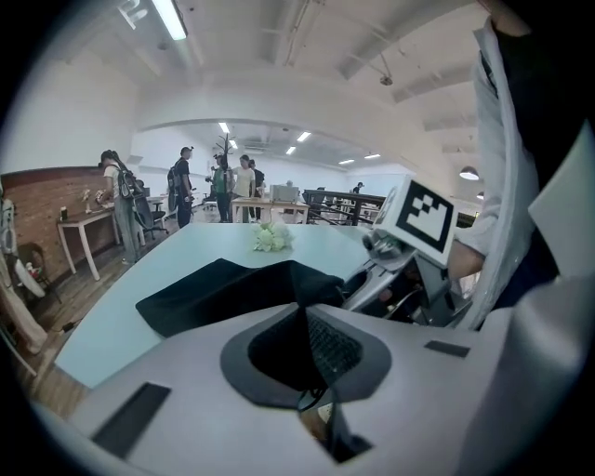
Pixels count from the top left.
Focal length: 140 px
From where the camera sits, does pixel (402, 208) lie nearer than pixel (205, 243)?
(A) Yes
(B) No
Answer: A
I want to know how far pixel (388, 237) is from the camera.
(A) 82 millimetres
(B) 130 millimetres
Answer: B
I need the actual distance from pixel (250, 265) to pixel (205, 243), not the on-screen one.
(A) 58 millimetres
(B) 28 millimetres
(C) 119 millimetres
(D) 243 millimetres
Answer: D
what depth is pixel (345, 111) at
(A) 2143 millimetres
(B) 1370 millimetres
Answer: A
Which is the closer of the two, pixel (250, 265) or pixel (381, 301)?
(A) pixel (381, 301)
(B) pixel (250, 265)
Answer: A
Looking at this photo, what's the depth of pixel (220, 243)?
(A) 56 millimetres
(B) 488 millimetres
(C) 116 millimetres
(D) 238 millimetres
Answer: B
how far pixel (220, 243) from pixel (402, 208)
(A) 119 millimetres
(B) 1156 millimetres
(C) 255 millimetres
(D) 542 millimetres
Answer: D
